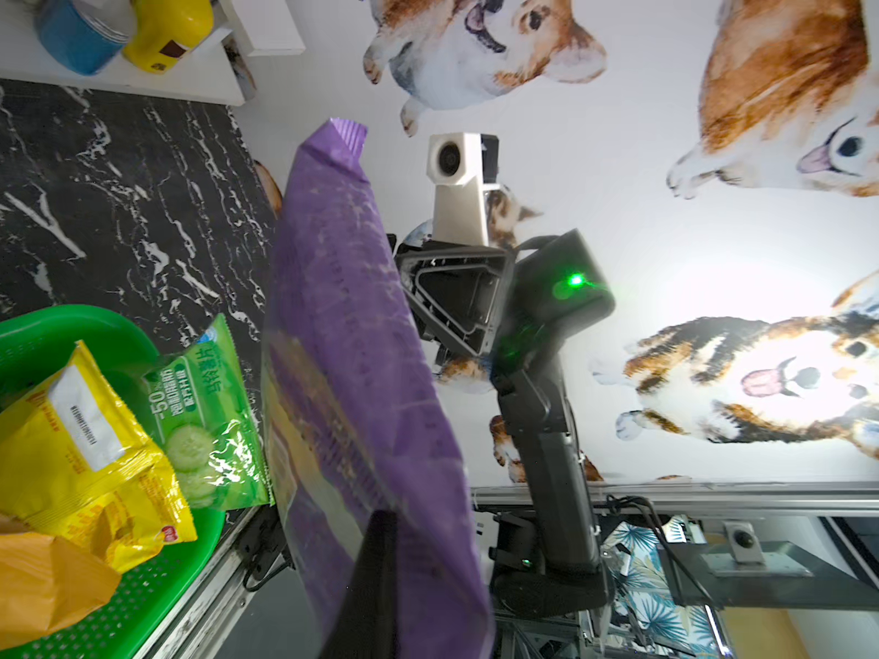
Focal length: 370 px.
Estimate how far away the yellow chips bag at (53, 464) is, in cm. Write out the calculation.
Physical span ≈ 13.1 cm
Edge pixels: (6, 408), (138, 564)
Apparent span = √((138 − 6)² + (564 − 408)²) = 204 px
Distance from the camera = focal length × physical span ÷ apparent span = 370 × 13.1 ÷ 204 = 23.8 cm
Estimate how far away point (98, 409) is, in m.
0.239
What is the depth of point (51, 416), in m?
0.227
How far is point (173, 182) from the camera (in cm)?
52.6
